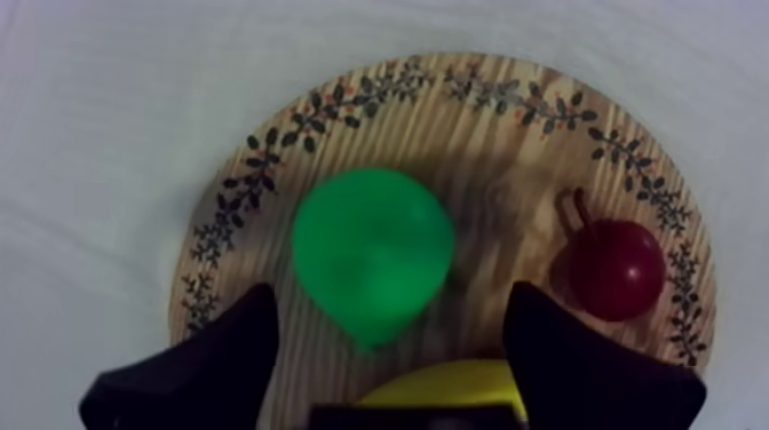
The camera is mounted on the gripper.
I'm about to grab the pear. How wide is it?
approximately 0.069 meters
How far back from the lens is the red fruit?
approximately 0.185 meters
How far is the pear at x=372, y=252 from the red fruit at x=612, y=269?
approximately 0.112 meters
